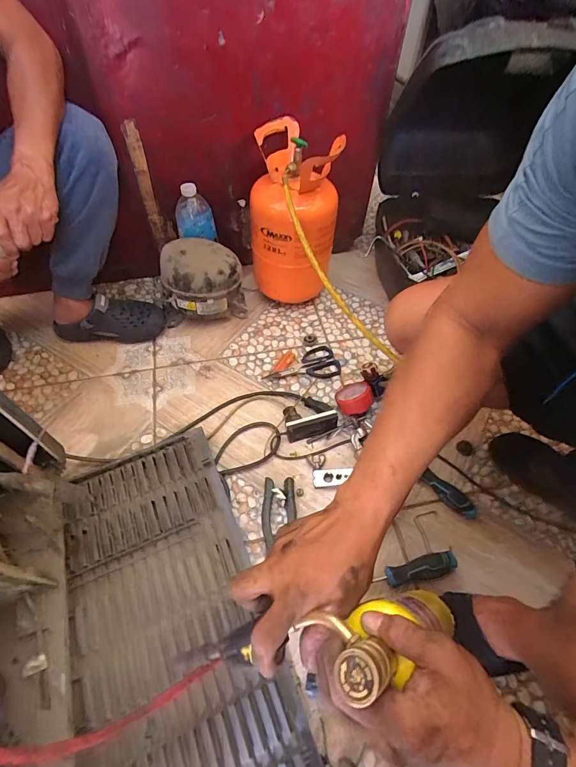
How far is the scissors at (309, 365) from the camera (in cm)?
81.0
